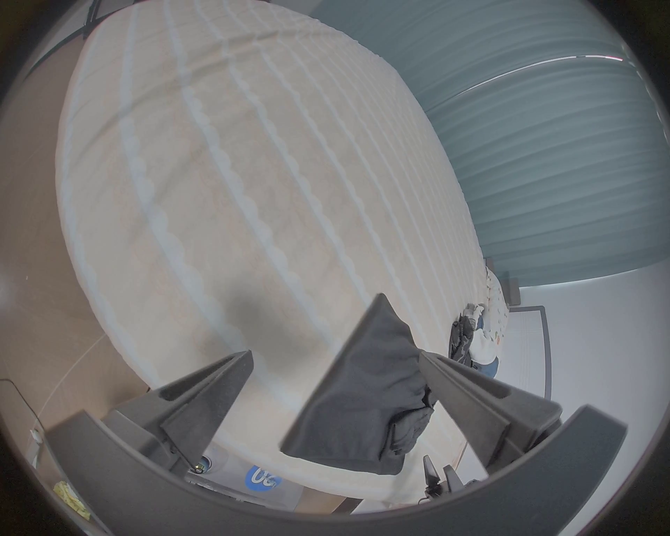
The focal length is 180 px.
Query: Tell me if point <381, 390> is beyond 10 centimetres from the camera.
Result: Yes
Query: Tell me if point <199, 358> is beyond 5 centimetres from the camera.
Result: Yes
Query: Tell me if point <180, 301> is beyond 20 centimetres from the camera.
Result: No
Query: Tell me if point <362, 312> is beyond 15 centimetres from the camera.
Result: Yes
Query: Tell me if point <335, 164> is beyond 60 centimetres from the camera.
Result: No
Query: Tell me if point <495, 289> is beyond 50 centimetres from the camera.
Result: Yes
